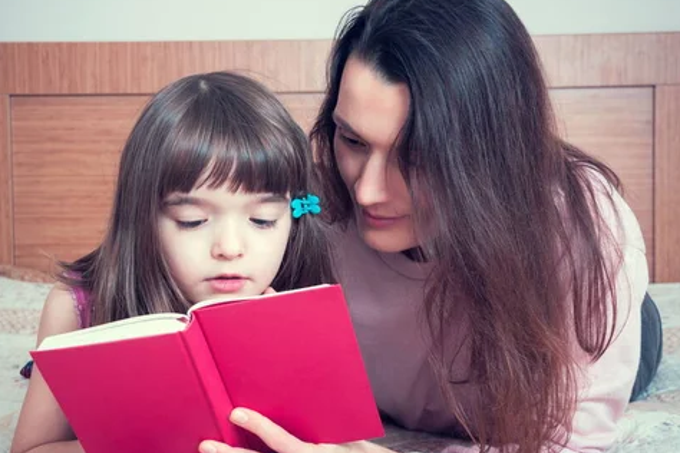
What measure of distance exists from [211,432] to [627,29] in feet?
7.11

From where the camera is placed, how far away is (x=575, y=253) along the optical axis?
1181mm

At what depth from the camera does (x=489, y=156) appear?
1092mm

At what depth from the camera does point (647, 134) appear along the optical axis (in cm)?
268

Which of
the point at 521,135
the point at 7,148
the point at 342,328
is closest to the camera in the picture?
the point at 342,328

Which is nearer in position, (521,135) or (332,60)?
(521,135)

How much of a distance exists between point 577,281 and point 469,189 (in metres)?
0.22

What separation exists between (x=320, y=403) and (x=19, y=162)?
6.32ft

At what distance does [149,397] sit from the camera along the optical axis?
94cm

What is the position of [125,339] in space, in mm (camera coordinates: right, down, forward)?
(-214, 112, 879)

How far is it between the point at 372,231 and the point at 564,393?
1.06ft

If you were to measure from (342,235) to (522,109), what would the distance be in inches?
16.8

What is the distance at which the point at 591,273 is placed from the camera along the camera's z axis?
1.17m

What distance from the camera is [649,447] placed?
1.24m

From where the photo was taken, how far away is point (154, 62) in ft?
8.58

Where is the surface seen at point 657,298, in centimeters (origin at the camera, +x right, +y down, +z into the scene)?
(81, 19, 230)

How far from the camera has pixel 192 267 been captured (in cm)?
112

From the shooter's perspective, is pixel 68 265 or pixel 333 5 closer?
pixel 68 265

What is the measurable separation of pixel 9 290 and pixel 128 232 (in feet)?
4.19

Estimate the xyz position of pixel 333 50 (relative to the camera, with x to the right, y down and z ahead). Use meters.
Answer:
(-0.01, -0.26, 1.30)

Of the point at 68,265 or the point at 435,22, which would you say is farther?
the point at 68,265

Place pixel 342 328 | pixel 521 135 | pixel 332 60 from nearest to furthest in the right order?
pixel 342 328
pixel 521 135
pixel 332 60

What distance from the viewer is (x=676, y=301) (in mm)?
2233
